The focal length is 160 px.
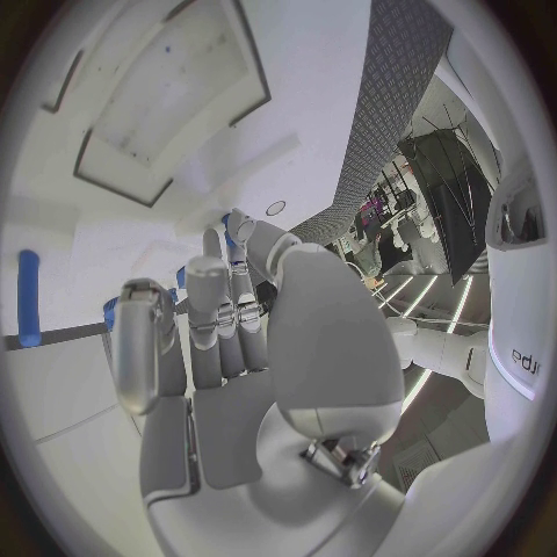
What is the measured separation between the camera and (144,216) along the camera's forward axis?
79mm

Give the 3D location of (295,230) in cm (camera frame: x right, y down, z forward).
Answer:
(3.9, -6.6, 26.5)

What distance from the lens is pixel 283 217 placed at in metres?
0.188

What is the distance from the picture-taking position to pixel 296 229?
263 millimetres

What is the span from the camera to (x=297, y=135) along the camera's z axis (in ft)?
0.281

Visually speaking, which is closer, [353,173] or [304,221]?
[353,173]

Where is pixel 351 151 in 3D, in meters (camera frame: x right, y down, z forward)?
(0.079, -0.102, 0.126)

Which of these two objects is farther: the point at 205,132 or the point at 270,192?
the point at 270,192

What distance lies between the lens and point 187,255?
0.150 m

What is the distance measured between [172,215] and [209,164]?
0.043m

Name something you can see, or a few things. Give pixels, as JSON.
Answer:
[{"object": "blue peg", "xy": [28, 299]}, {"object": "board", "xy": [178, 91]}]

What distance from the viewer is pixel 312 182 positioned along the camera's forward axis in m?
0.148

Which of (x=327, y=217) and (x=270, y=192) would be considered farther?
(x=327, y=217)

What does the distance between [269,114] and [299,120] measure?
22 millimetres

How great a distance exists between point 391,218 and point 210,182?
114.37 inches

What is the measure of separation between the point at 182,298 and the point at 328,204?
0.311 m

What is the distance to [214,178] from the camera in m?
0.086

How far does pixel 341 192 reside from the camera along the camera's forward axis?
8.23 inches
